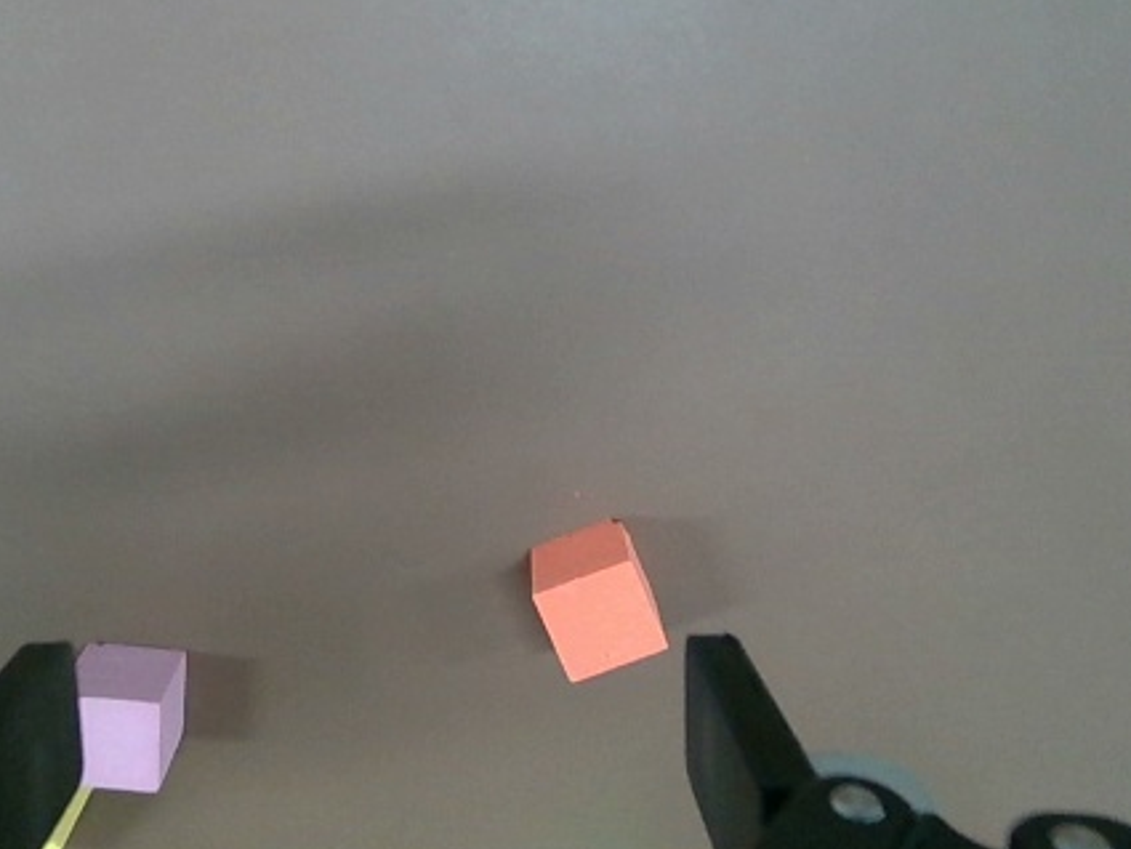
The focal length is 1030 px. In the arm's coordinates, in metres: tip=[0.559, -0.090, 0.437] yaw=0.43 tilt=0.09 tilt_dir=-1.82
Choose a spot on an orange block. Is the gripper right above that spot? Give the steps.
Orange block: at (592, 592)
Spot straight below the gripper: (471, 236)
Offset right in the picture ≈ 0.068 m
Offset up in the picture ≈ -0.194 m
Picture right, in the arm's axes = (cos(yaw), sin(yaw)) = (cos(0.43), sin(0.43)) = (0.909, 0.417)
Picture up, in the arm's axes = (-sin(yaw), cos(yaw)) = (-0.417, 0.909)
Move = offset right * picture right + offset up * picture up = 0.068 * (0.909, 0.417) + (-0.194) * (-0.417, 0.909) = (0.143, -0.148) m
Goal = tip + move = (0.559, -0.090) + (0.143, -0.148) = (0.702, -0.238) m
Length of the move = sqrt(0.143^2 + (-0.148)^2) = 0.206 m
Lined up (within 0.02 m)? 0.206 >= 0.02, so no
